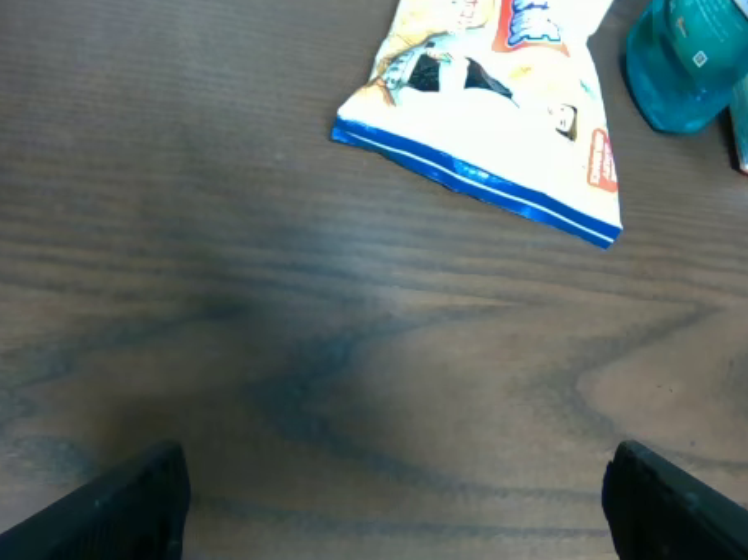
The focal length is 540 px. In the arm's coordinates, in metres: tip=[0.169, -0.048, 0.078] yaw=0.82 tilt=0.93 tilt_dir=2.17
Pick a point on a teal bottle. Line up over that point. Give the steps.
Teal bottle: at (686, 59)
Going straight down, the gripper lands at: (309, 499)
Error right in the image ~ 0.171 m
Error up in the image ~ 0.211 m
Image right, in the arm's axes = (cos(yaw), sin(yaw)) = (cos(0.82), sin(0.82)) = (0.682, 0.731)
Image up, in the arm's axes = (-sin(yaw), cos(yaw)) = (-0.731, 0.682)
Move = error right * image right + error up * image up = 0.171 * (0.682, 0.731) + 0.211 * (-0.731, 0.682) = (-0.038, 0.269) m
New position = tip + move = (0.169, -0.048) + (-0.038, 0.269) = (0.131, 0.221) m
Distance to move = sqrt((-0.038)**2 + 0.269**2) = 0.272 m
Already lined up (within 0.02 m)? 0.272 >= 0.02, so no
